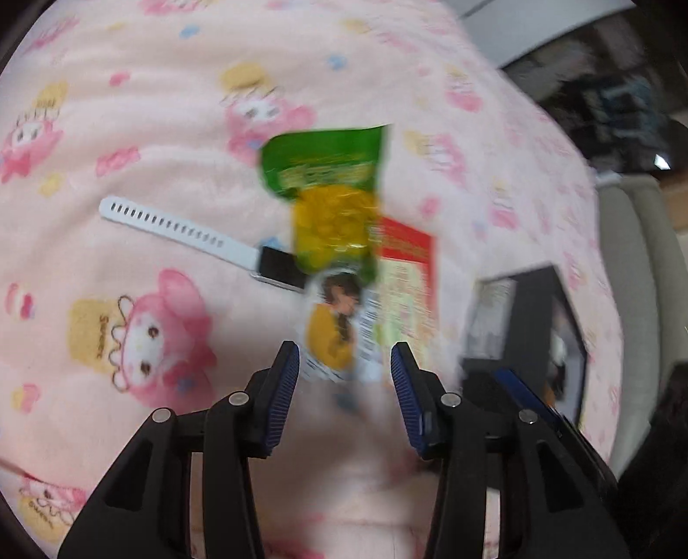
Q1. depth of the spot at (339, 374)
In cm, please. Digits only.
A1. 16.8

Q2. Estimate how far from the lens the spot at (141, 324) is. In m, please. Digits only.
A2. 0.110

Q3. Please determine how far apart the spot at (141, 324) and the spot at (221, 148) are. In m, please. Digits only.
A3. 0.123

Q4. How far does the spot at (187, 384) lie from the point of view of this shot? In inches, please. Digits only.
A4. 4.7

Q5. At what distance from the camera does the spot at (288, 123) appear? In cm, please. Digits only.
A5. 18.5

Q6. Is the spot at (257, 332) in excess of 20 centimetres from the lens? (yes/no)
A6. No

